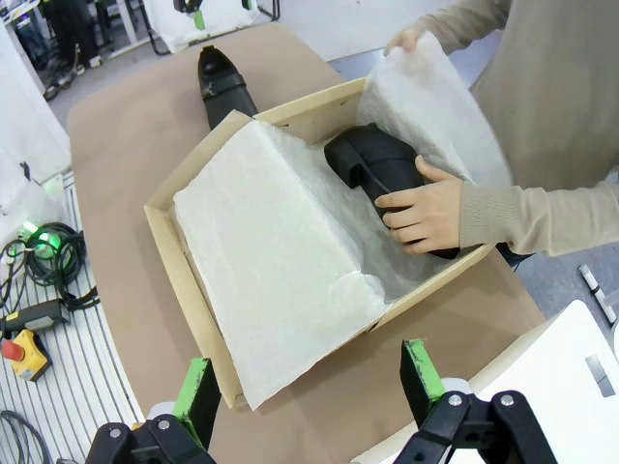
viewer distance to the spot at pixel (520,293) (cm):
48.7
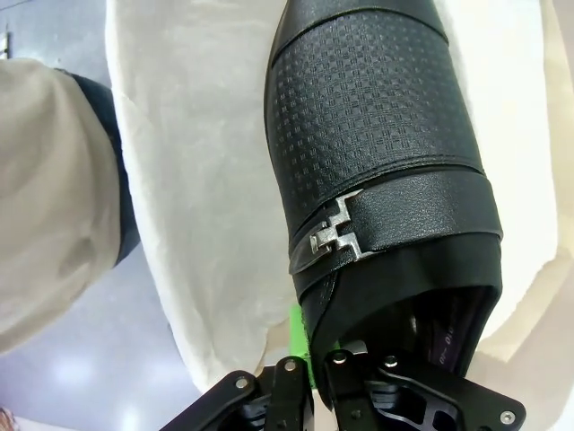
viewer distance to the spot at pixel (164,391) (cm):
151.6
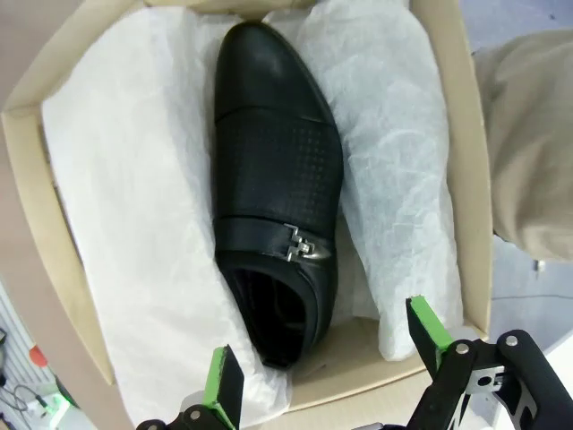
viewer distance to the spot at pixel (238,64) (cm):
19.8
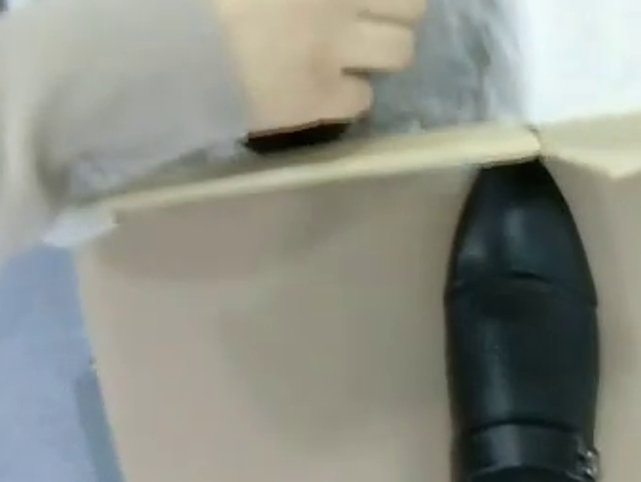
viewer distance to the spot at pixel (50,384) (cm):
145.7
